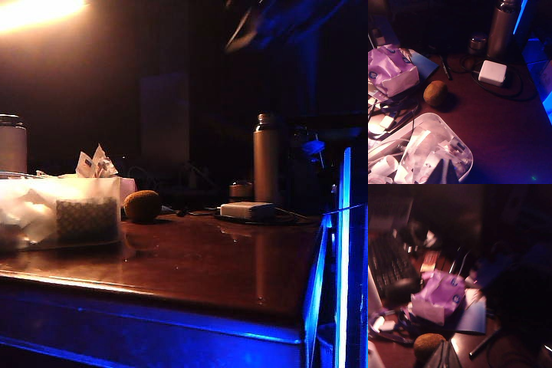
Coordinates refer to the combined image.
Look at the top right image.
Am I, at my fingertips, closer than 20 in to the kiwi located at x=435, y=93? Yes
